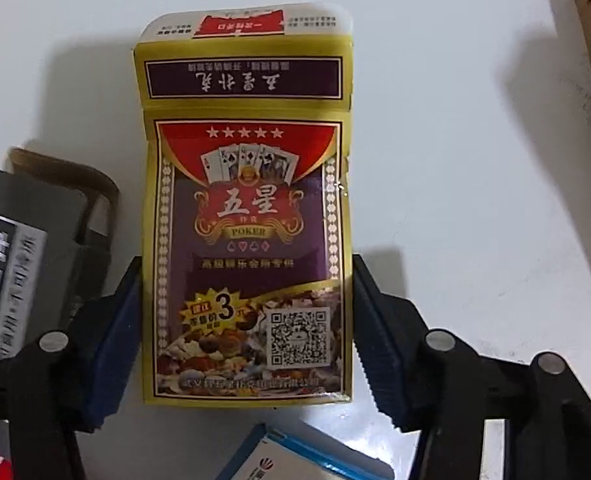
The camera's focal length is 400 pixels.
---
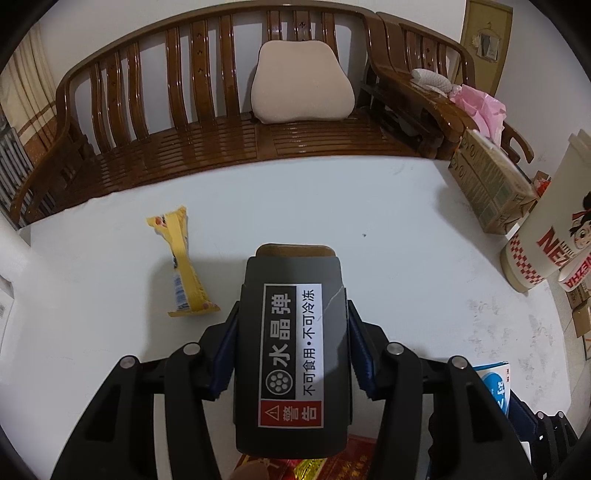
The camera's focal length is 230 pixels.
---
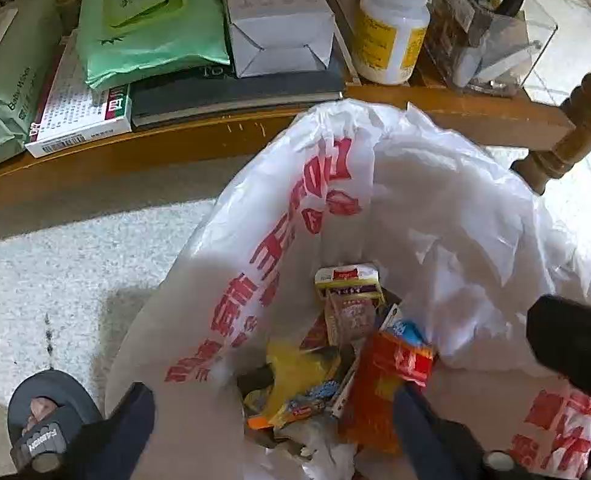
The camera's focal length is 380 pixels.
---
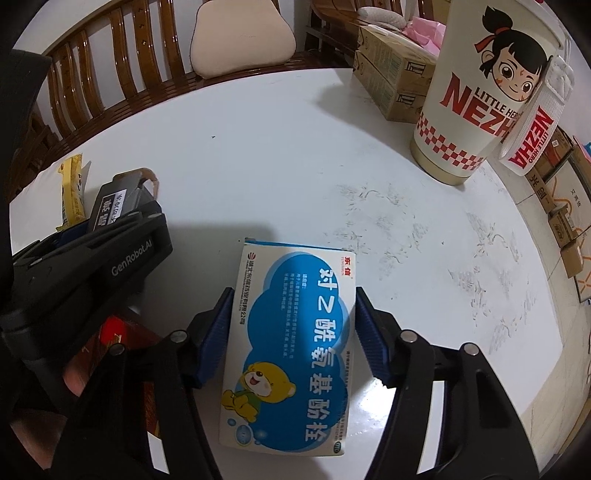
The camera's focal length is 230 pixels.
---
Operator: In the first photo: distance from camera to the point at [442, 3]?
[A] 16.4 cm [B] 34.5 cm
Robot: [A]
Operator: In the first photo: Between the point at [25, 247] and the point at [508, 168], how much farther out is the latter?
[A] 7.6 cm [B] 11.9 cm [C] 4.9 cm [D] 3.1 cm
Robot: [C]
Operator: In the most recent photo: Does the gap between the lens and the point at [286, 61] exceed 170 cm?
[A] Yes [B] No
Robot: [B]
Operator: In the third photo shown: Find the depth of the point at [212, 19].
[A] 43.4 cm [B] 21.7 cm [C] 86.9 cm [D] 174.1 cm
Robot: [B]
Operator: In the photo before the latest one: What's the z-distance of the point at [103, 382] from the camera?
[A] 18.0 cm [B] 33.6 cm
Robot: [B]
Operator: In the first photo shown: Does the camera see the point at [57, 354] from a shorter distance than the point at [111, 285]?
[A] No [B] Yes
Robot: [B]
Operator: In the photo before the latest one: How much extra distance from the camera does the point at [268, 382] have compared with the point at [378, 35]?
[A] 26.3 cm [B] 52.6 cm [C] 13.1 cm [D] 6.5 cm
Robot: [D]
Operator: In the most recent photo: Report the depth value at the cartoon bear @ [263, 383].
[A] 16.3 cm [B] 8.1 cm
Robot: [B]
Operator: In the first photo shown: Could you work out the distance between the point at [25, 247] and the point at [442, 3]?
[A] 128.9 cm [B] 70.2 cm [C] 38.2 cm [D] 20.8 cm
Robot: [D]
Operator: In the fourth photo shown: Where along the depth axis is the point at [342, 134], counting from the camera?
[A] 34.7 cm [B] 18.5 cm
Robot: [B]
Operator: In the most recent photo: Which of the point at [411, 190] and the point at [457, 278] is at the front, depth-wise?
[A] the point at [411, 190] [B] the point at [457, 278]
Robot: [B]
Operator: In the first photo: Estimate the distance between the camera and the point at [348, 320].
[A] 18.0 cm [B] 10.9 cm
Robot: [B]
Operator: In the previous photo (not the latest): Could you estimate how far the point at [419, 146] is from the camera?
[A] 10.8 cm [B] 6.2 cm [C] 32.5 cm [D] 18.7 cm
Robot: [D]
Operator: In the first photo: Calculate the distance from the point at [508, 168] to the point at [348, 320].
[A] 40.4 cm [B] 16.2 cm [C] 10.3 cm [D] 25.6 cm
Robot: [C]
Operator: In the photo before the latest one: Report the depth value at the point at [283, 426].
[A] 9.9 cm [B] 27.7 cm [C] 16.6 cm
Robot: [B]
